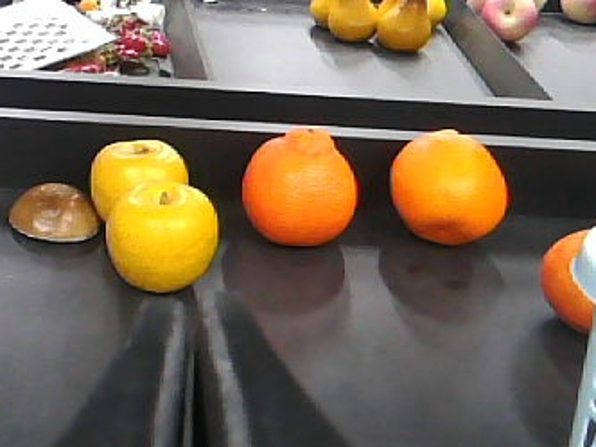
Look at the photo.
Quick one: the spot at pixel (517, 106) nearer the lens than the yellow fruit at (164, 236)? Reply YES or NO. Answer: NO
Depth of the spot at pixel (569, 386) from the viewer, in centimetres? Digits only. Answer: 63.0
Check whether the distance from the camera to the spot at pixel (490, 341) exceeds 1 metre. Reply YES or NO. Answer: NO
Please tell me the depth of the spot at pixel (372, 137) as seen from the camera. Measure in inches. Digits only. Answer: 32.0
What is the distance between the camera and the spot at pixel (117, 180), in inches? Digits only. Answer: 27.3
